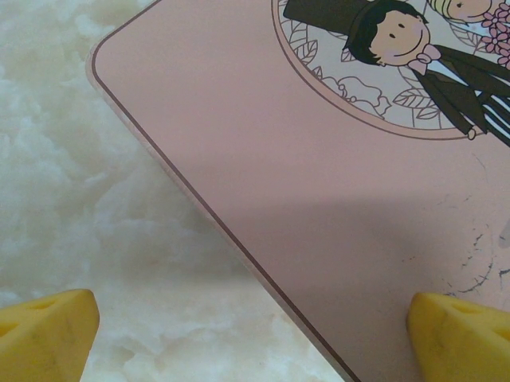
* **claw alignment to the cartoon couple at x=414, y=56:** Right: 0.05 meters, then up: 0.07 meters.
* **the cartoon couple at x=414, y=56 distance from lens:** 0.10 meters.
